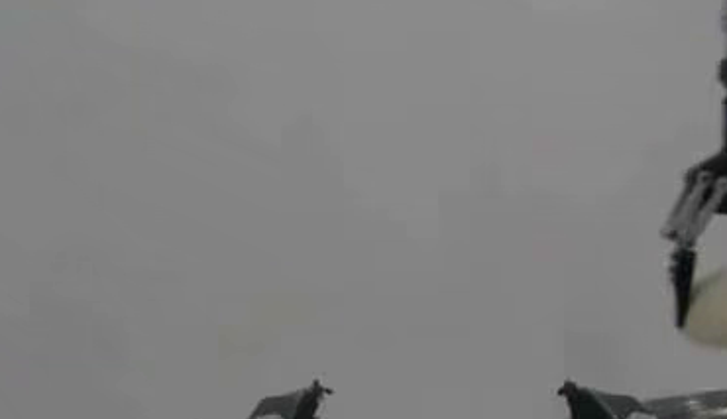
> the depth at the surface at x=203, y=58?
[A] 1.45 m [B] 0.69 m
[B] 0.69 m
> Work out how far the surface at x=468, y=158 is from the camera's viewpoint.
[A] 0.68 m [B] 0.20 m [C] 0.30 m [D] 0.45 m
[A] 0.68 m
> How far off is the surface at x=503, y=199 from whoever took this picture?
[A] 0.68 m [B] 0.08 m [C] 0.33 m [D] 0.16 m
[A] 0.68 m
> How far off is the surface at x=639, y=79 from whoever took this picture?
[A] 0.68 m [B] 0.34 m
[A] 0.68 m
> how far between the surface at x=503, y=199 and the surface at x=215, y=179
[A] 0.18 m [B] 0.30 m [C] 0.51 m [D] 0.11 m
[B] 0.30 m
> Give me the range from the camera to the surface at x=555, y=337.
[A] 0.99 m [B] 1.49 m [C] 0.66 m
[C] 0.66 m
